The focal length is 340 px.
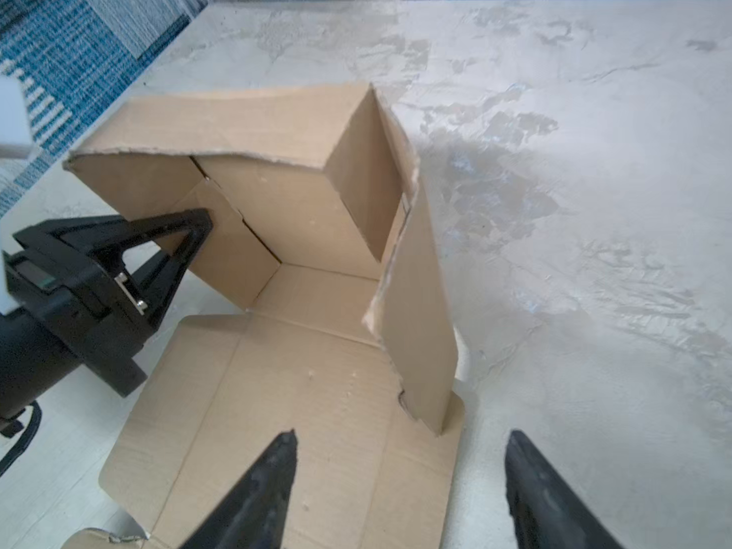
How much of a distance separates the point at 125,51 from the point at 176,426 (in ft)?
2.133

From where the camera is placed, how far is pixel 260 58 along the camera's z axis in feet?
1.600

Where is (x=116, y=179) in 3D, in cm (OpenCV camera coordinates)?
(-13.3, -4.8, 19.5)

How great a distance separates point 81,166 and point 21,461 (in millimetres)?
271

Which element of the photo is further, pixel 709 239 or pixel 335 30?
pixel 335 30

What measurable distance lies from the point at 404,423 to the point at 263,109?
18.9cm

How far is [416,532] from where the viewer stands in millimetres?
198

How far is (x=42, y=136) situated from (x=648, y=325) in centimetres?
80.8

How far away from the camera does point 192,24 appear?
23.89 inches

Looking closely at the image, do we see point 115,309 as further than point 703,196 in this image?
No

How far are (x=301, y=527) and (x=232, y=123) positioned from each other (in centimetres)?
21.9

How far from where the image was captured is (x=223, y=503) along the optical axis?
2.91 inches

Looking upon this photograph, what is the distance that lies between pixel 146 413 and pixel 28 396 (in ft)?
0.387

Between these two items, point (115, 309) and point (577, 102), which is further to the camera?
point (577, 102)

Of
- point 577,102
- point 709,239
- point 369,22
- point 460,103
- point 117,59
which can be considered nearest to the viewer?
point 709,239

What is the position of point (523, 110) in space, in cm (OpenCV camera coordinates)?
(15.0, -14.6, 30.2)

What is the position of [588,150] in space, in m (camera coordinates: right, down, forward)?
(0.188, -0.098, 0.263)

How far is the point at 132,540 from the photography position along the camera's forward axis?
24.9 centimetres

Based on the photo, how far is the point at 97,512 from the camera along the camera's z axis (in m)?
0.271

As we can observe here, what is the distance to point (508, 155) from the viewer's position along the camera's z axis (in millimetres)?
286

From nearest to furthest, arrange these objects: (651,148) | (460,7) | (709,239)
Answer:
(709,239), (651,148), (460,7)

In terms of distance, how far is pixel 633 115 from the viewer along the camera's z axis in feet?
0.862

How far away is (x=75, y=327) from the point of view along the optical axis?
163 millimetres
